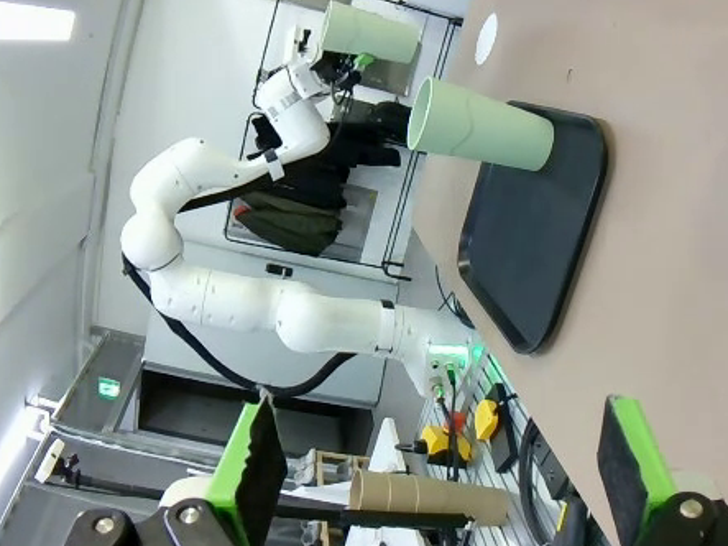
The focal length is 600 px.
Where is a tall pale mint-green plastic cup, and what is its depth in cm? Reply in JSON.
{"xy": [460, 122], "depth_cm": 63.5}
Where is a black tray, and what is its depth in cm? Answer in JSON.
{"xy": [526, 229], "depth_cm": 70.4}
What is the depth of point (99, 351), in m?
4.343
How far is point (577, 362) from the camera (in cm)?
54.5
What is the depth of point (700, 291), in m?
0.400
